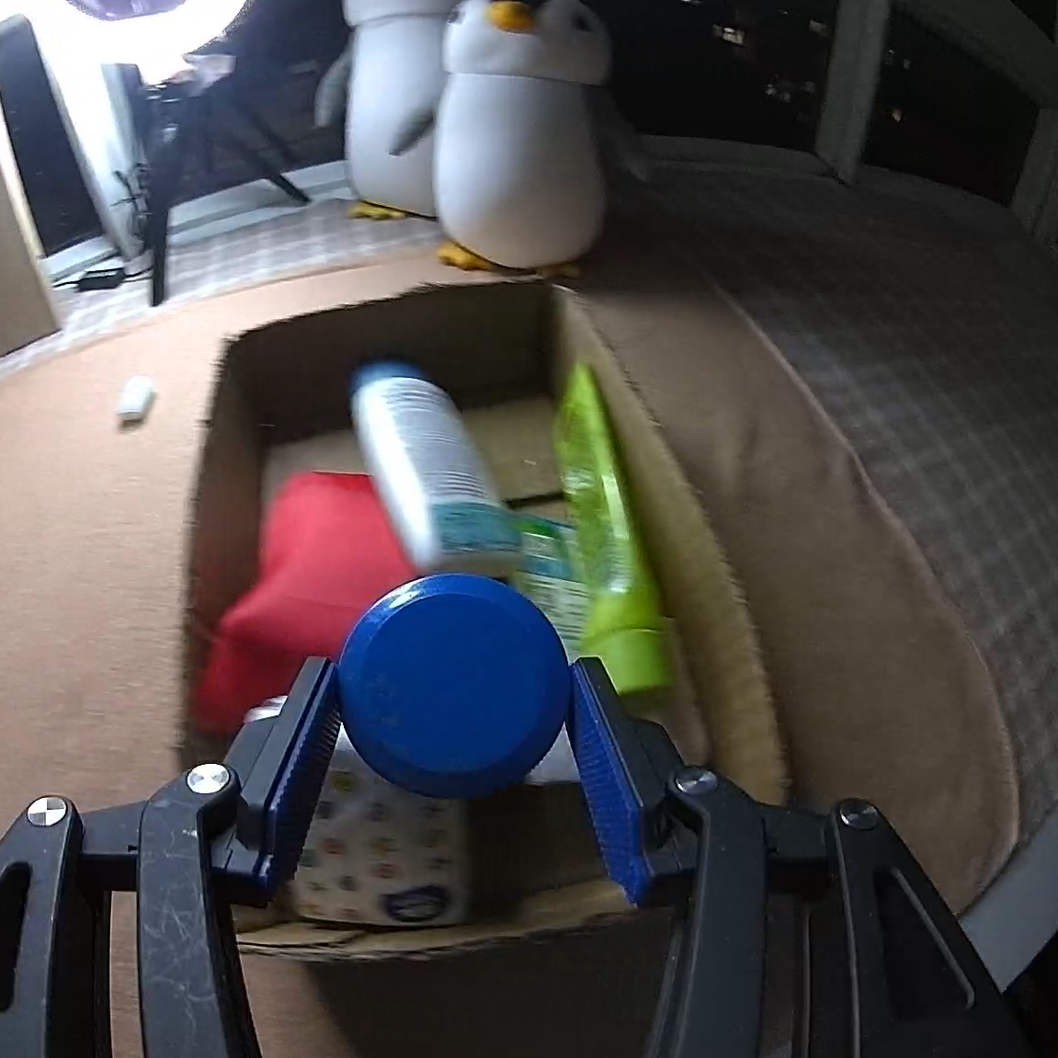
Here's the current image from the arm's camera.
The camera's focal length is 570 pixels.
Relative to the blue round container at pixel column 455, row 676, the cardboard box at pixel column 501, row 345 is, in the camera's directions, 0.03 metres to the right, 0.12 metres up and 0.18 metres forward.
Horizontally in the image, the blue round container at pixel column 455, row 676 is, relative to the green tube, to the left.
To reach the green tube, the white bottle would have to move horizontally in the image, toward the right.
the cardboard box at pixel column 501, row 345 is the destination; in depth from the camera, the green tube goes farther
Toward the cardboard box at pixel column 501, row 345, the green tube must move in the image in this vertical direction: up.
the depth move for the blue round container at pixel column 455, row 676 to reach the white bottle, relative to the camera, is farther
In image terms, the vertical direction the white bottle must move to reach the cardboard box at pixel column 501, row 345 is up.
